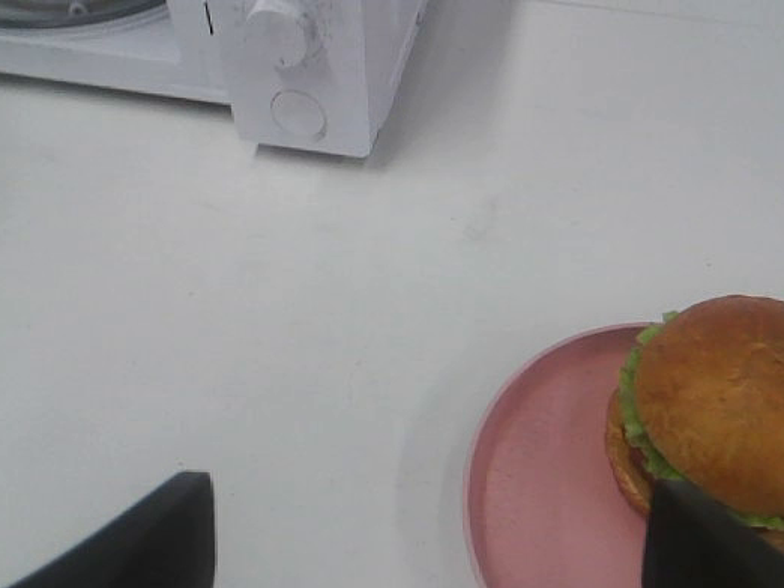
What two moves in the plane at right angles to the fingers would put the TCP in line with the microwave @ (319, 75)?
Roughly 65 mm to the left and 54 mm up.
Hey, is the burger @ (750, 408) within 130 mm of your fingertips right now?
Nope
You're trying to reach the pink plate @ (559, 527). Move left or right?
Right for the pink plate @ (559, 527).
Determine the axial distance between the fingertips and the microwave @ (319, 75).
About 390 mm along the axis.
how far in front of the tool tip is the pink plate @ (559, 527), along the approach
206 mm.
